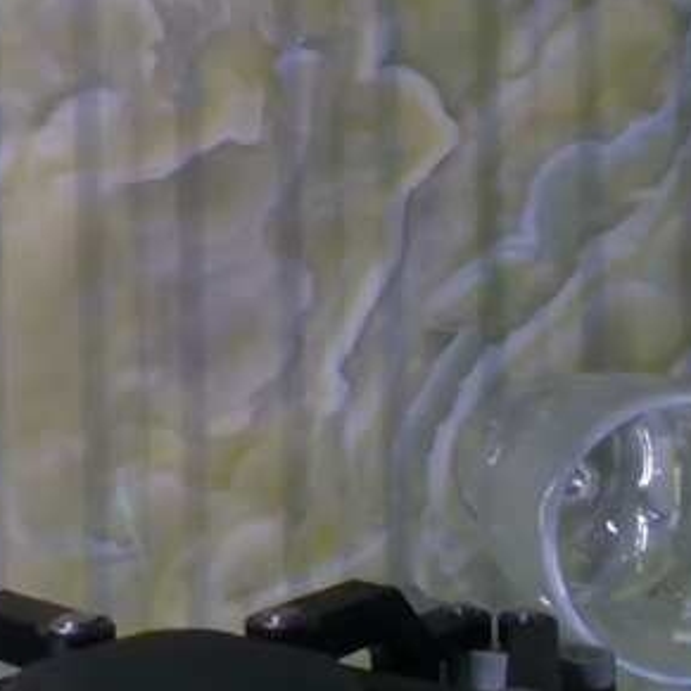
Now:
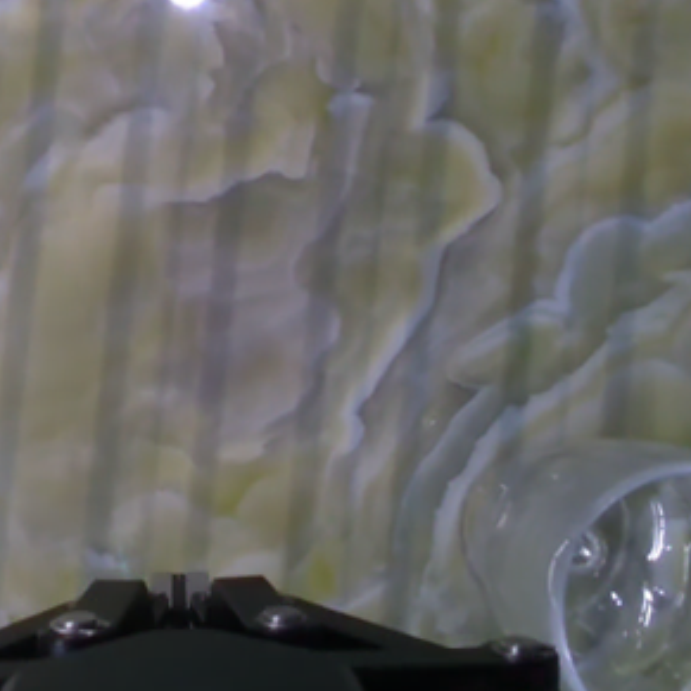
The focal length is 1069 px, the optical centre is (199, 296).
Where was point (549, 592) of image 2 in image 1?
[542, 532]
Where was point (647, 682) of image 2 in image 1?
[651, 603]
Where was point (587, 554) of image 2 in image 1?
[579, 484]
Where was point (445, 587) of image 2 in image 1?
[444, 530]
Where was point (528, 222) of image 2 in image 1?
[488, 159]
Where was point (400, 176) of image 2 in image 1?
[355, 129]
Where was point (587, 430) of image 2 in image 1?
[568, 360]
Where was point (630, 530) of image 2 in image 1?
[620, 456]
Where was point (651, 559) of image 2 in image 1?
[642, 484]
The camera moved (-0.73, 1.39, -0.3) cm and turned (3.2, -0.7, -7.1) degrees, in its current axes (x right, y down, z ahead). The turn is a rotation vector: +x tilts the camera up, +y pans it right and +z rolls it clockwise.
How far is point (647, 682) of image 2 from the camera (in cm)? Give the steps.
Same point in image 1: (651, 603)
Lens distortion: small
With the camera's turn undone = (651, 603) rotated by (-3.2, 0.7, 7.1) degrees = (629, 727)
Parallax in y = 727 − 682 = 45 px
Pixels from centre = 727 − 296 = 431 px
Depth = (focal length × move down − pixels from centre × move ahead) ÷ parallax = (1069 × 1.39 − 431 × (-0.3)) ÷ 45 = (1485.91 − (-129.3)) ÷ 45 = 1615.21 ÷ 45 = 35.9 cm
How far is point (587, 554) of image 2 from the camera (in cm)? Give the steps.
Same point in image 1: (579, 484)
Lens distortion: small
With the camera's turn undone = (579, 484) rotated by (-3.2, 0.7, 7.1) degrees = (568, 594)
Parallax in y = 594 − 554 = 40 px
Pixels from centre = 594 − 296 = 298 px
Depth = (focal length × move down − pixels from centre × move ahead) ÷ parallax = (1069 × 1.39 − 298 × (-0.3)) ÷ 40 = (1485.91 − (-89.4)) ÷ 40 = 1575.31 ÷ 40 = 39.4 cm
